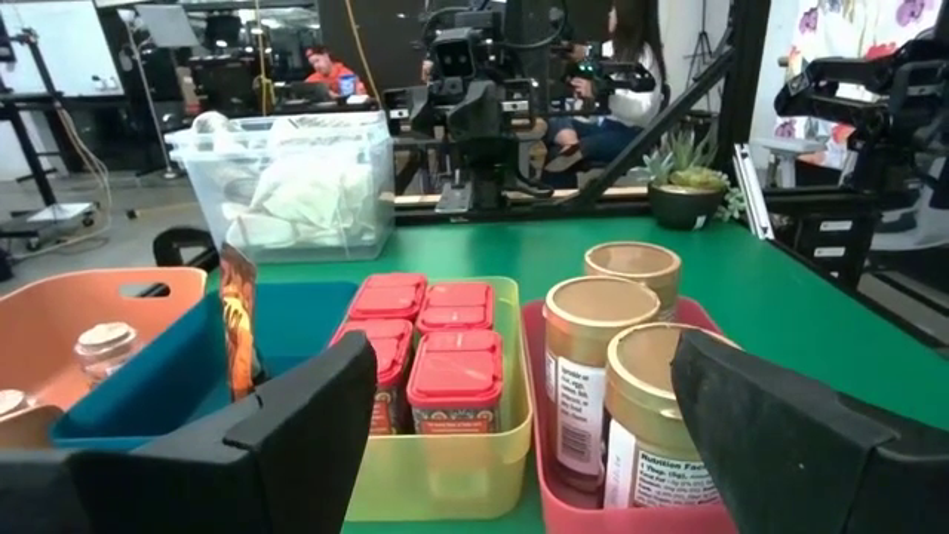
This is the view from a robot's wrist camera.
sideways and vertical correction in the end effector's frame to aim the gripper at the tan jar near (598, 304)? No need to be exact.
Right by 5 cm, down by 5 cm
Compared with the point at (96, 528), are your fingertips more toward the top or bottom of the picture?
Top
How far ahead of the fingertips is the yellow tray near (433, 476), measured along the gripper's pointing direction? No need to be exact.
~11 cm
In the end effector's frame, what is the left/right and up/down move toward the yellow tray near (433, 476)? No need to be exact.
Left by 3 cm, down by 13 cm
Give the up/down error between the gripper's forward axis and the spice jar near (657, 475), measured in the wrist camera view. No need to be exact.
Down by 9 cm
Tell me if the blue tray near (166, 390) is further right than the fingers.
No
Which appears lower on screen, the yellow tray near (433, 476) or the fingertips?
The yellow tray near (433, 476)
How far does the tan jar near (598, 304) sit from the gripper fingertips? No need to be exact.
~16 cm
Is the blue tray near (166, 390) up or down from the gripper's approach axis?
Down
